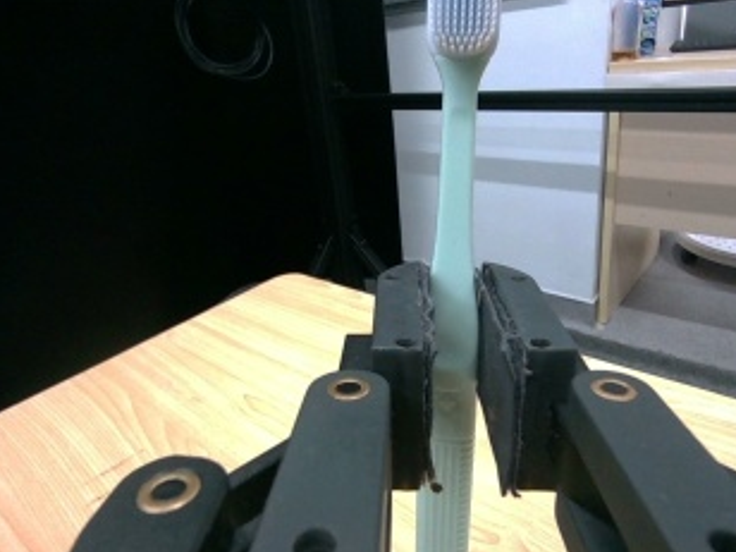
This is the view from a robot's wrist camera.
Tell me the distance from the viewpoint to the spot at pixel (505, 287). Use a full sentence. The range from the camera to the spot at pixel (505, 287) is 0.09 m.
How far is the spot at pixel (512, 48) from me, looking through this camera? Use a full sentence. The spot at pixel (512, 48) appears at a camera distance of 1.32 m.
What's the distance to the spot at pixel (713, 350) from the camera position? Use a full sentence. The photo places the spot at pixel (713, 350) at a depth of 1.35 m.
Which is nearer to the camera, would you say: the spot at pixel (5, 397) or the spot at pixel (627, 340)? Use a full sentence. Comparing the spot at pixel (5, 397) with the spot at pixel (627, 340), the nearer to the camera is the spot at pixel (5, 397).
From the camera's point of view, is the spot at pixel (424, 237) or the spot at pixel (362, 53) farther away? Use a full sentence. In terms of distance to the camera, between the spot at pixel (362, 53) and the spot at pixel (424, 237) the larger belongs to the spot at pixel (424, 237).
Quick check: how far is the spot at pixel (627, 340) from the spot at pixel (424, 237)? Use a full sentence. In the real scene, the spot at pixel (627, 340) and the spot at pixel (424, 237) are separated by 0.72 m, point to point.
what is distance between the spot at pixel (713, 350) and the spot at pixel (512, 48)
Use a full sentence. distance from the spot at pixel (713, 350) to the spot at pixel (512, 48) is roughly 0.98 m
